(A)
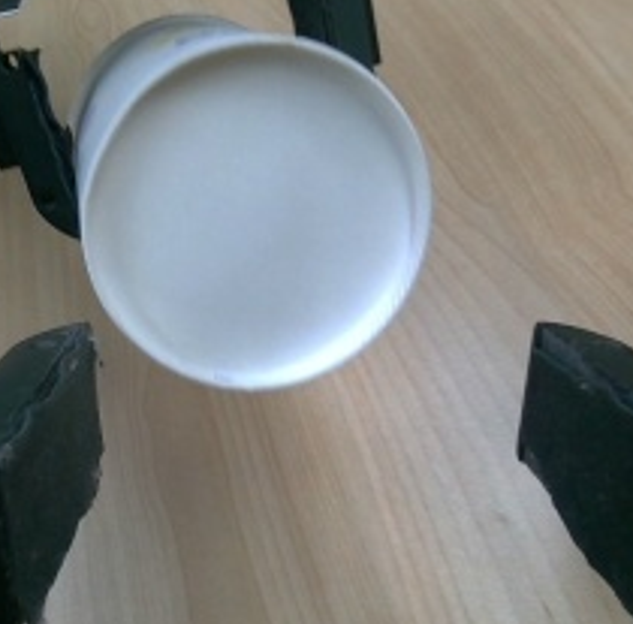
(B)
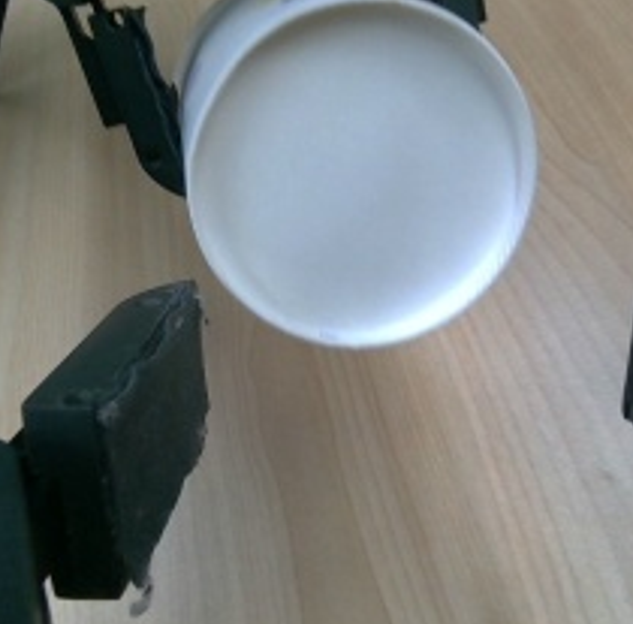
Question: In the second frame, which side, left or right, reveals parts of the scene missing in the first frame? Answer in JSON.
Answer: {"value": "left"}

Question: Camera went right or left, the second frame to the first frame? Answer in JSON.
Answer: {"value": "right"}

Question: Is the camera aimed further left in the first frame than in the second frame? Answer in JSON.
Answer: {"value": "no"}

